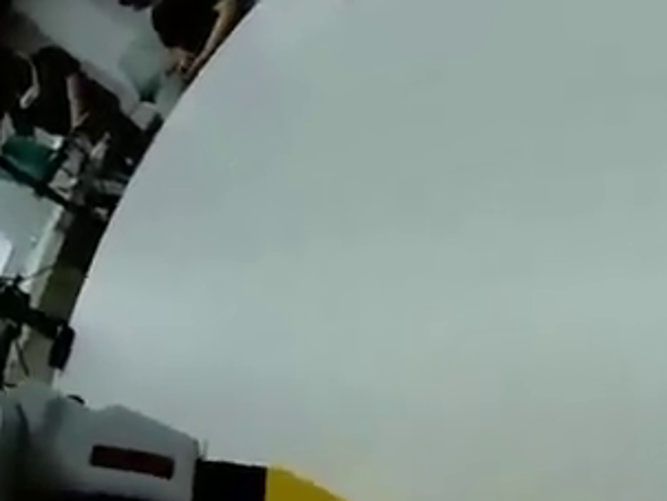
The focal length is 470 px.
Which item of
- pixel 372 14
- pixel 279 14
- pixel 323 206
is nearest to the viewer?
pixel 323 206

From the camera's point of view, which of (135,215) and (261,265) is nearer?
(261,265)

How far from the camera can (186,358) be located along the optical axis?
30.6 centimetres

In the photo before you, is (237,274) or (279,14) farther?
(279,14)

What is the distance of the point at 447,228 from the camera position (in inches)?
7.95

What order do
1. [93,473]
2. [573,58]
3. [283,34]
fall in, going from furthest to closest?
[283,34] → [573,58] → [93,473]

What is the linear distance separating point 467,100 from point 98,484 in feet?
0.799

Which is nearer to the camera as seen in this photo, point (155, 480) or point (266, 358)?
point (155, 480)

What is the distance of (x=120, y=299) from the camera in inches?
19.05

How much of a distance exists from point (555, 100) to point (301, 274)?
158 mm

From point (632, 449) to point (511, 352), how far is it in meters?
0.055

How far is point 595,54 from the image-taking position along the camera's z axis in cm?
20.8

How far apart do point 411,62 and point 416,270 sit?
184 millimetres

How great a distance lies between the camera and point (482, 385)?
151mm

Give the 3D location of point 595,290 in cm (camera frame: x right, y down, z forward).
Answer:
(8.8, 1.1, 14.1)

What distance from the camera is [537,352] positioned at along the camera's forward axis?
143 mm

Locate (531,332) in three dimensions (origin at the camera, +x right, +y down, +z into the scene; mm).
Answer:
(68, 27, 149)

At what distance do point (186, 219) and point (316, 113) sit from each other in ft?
0.528

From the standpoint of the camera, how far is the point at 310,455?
0.188m

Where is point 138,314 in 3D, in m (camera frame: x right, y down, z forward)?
(-0.189, 0.046, 0.418)

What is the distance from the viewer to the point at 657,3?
0.205 metres

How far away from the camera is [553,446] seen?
12.2 cm

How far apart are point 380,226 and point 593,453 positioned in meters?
0.149
